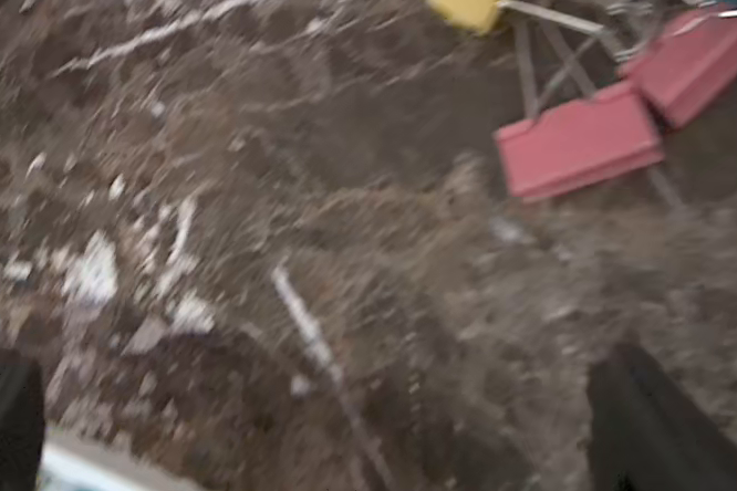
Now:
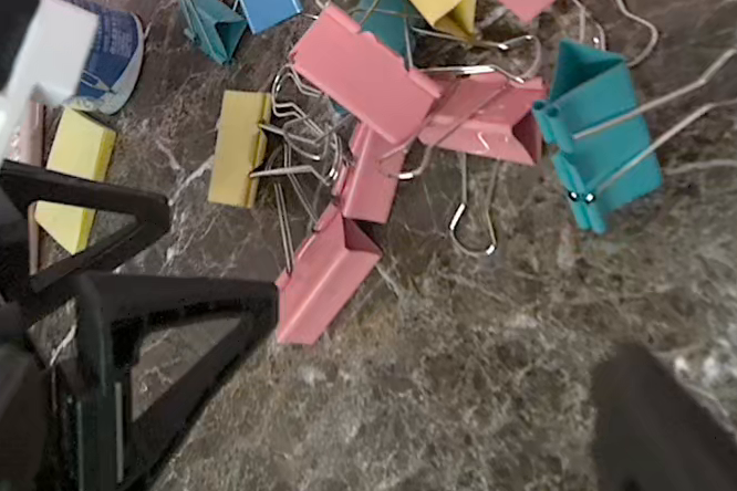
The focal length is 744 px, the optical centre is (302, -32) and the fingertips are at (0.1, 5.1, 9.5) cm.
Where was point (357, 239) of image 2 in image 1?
[654, 133]
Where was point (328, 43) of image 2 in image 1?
out of view
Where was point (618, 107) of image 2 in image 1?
out of view
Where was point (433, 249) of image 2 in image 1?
out of view
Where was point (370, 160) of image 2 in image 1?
[717, 65]
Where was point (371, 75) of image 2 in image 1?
out of view
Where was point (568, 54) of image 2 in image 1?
out of view
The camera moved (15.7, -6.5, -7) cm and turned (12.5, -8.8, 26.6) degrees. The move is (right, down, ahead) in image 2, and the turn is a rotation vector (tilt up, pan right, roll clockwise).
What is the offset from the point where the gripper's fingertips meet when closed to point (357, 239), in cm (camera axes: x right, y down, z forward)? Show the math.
Same point in image 1: (654, 133)
Lens distortion: small
Without the rotation = (654, 133) rotated by (-12.5, 8.8, -26.6) degrees = (911, 96)
Disparity in x = 911 - 357 = 554 px
Pixels from centre = 911 - 302 = 609 px
Depth = (focal length * move right - pixels from centre * move ahead) / disparity = (744 * 15.7 - 609 * (-7)) / 554 = (11680.8 - (-4263)) / 554 = 15943.8 / 554 = 28.8 cm
Right of the camera ~ 2.2 cm
Down from the camera ~ 9.8 cm
Offset = (right, down, depth) - fingertips = (2.2, 9.8, 28.8) - (0.1, 5.1, 9.5) = (2.1, 4.7, 19.3) cm
Between the fingers? no
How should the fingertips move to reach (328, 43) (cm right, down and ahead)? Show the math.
Same point in image 1: out of view, so can't triangulate
Estimated depth ~ 26.3 cm
Right of the camera ~ 0.9 cm
Down from the camera ~ 2.5 cm
Offset = (right, down, depth) - fingertips = (0.9, 2.5, 26.3) - (0.1, 5.1, 9.5) = (0.8, -2.6, 16.8) cm
Between the fingers? no
